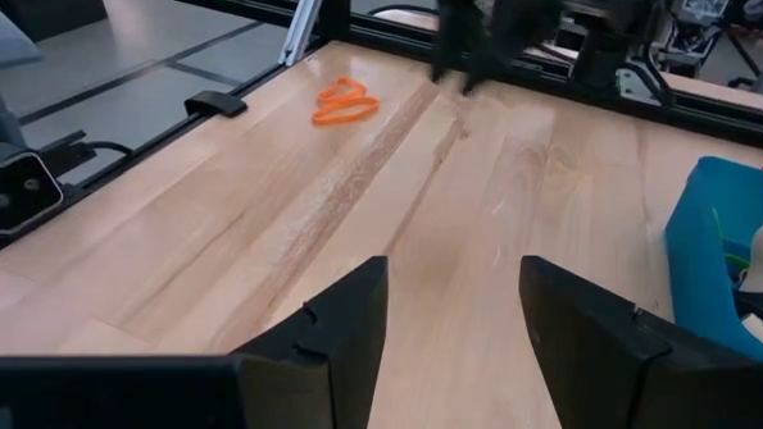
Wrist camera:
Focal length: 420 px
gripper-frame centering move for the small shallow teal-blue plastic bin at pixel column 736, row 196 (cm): right by 25.2, down by 5.8
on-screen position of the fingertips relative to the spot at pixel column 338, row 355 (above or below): above
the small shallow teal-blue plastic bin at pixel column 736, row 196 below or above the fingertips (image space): above
